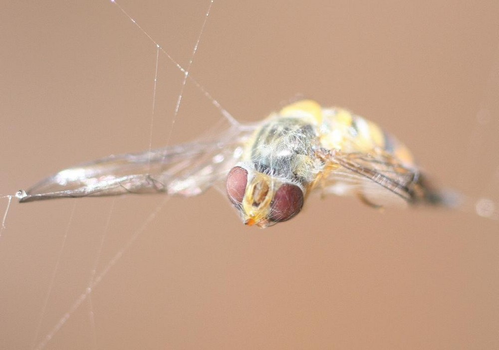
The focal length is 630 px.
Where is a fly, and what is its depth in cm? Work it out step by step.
Position in the image: (262, 165)
Opposite edges: (16, 195), (411, 159)
Apparent span = sqrt((411 - 16)**2 + (195 - 159)**2) = 397 px
Actual span ~ 1.6 cm
Depth = focal length * actual span / apparent span = 630 * 1.6 / 397 = 2.5 cm
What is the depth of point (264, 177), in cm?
2.3
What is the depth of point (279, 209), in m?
0.023
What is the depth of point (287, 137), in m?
0.025
